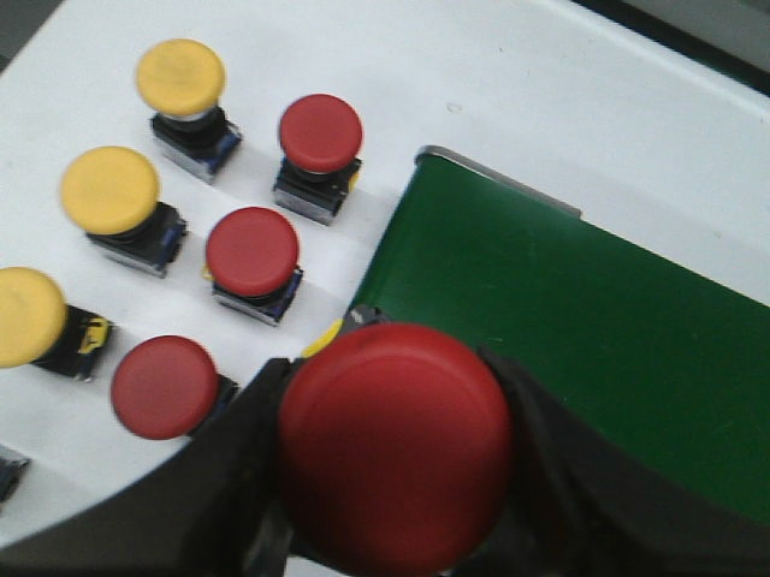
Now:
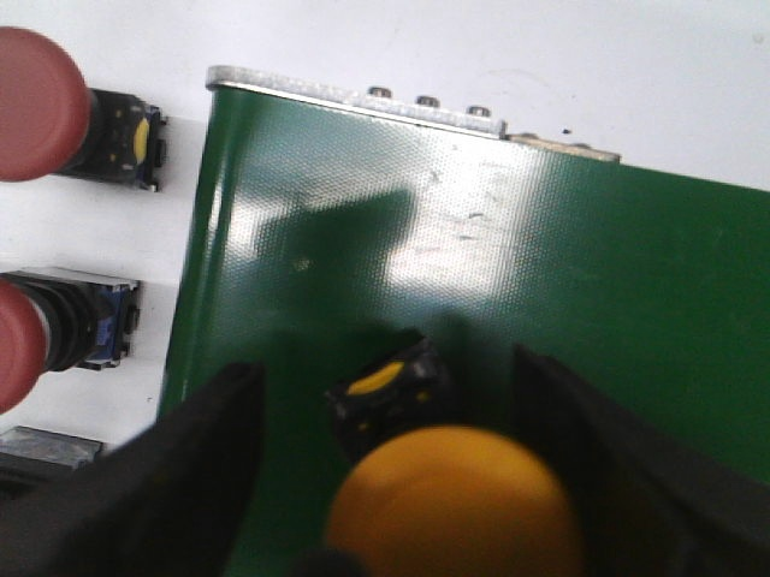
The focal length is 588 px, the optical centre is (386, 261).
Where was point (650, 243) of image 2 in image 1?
[653, 300]
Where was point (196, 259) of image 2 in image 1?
[392, 240]
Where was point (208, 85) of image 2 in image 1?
[420, 155]
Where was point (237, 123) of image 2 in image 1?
[434, 175]
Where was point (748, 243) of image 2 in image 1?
[709, 315]
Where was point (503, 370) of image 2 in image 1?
[560, 352]
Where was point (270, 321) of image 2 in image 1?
[427, 285]
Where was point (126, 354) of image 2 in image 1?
[277, 323]
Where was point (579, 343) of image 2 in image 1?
[607, 347]
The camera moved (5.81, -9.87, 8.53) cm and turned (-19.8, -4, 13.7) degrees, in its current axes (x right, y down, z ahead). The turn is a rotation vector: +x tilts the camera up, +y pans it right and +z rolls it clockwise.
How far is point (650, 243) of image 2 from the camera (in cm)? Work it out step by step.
In image 1: (653, 300)
Lens distortion: small
Without the rotation = (653, 300) rotated by (19.8, 4, -13.7) degrees = (698, 14)
Parallax in y = 14 - 243 = -229 px
Pixels from centre = 14 - 261 = -247 px
Depth = (focal length * move down - pixels from centre * move ahead) / parallax = (588 * (-9.87) - (-247) * 8.53) / (-229) = (-5803.56 - (-2106.91)) / (-229) = -3696.65 / (-229) = 16.1 cm
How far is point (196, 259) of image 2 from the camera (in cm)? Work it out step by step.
In image 1: (392, 240)
Lens distortion: small
Without the rotation = (392, 240) rotated by (19.8, 4, -13.7) degrees = (404, 21)
Parallax in y = 21 - 259 = -238 px
Pixels from centre = 21 - 261 = -240 px
Depth = (focal length * move down - pixels from centre * move ahead) / parallax = (588 * (-9.87) - (-240) * 8.53) / (-238) = (-5803.56 - (-2047.2)) / (-238) = -3756.36 / (-238) = 15.8 cm
